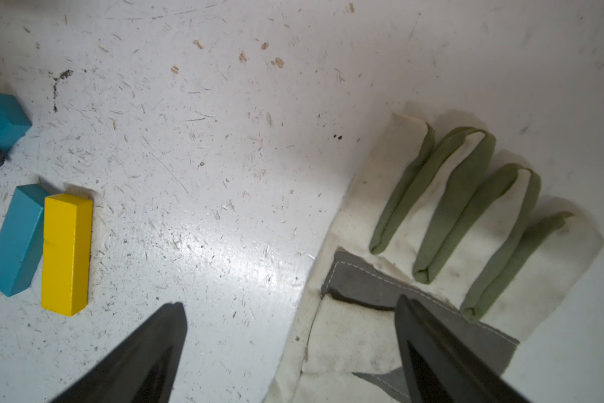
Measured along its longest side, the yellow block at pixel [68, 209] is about 9.2 centimetres.
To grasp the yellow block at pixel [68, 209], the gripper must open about 3.5 centimetres.
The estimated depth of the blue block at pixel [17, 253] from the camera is 20.3 centimetres.
